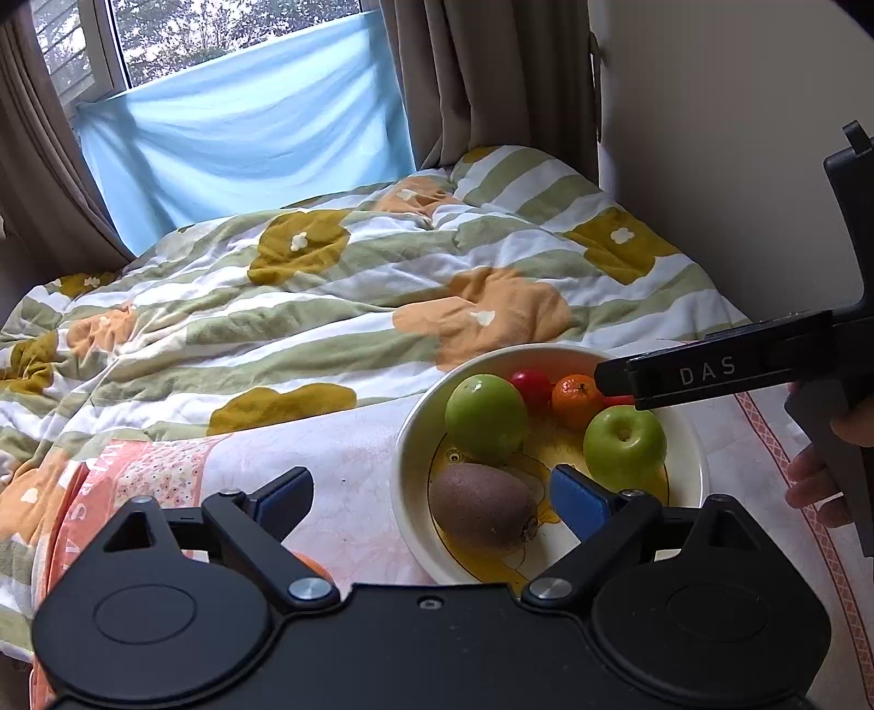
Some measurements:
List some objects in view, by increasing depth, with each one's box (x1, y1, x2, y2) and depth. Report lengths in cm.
brown oval fruit: [428, 463, 537, 555], 21.2 cm
green apple: [583, 405, 667, 493], 21.2 cm
green apple: [445, 374, 527, 464], 24.8 cm
white bowl: [391, 344, 709, 584], 27.0 cm
red tomato: [509, 369, 553, 410], 27.7 cm
floral striped duvet: [0, 146, 742, 658], 73.1 cm
brown curtain: [381, 0, 600, 184], 84.7 cm
light blue cloth: [76, 11, 414, 255], 110.6 cm

